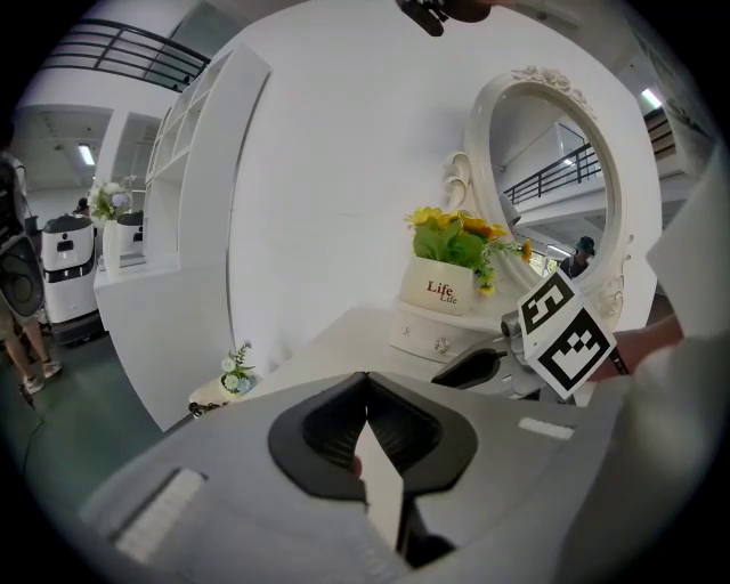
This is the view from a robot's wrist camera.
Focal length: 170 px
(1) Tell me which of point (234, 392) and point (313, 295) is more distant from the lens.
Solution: That would be point (313, 295).
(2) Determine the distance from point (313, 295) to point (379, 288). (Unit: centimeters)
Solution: Best guess: 23.9 cm.
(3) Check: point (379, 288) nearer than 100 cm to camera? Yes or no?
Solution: yes
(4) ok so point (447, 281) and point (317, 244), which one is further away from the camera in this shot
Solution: Point (317, 244).
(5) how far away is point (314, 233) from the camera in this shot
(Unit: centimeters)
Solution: 53.7 cm or so.
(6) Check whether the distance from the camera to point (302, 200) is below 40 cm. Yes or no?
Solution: no
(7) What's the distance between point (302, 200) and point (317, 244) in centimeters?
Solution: Roughly 16.9 cm.
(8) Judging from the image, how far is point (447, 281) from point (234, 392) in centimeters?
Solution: Approximately 56.1 cm.
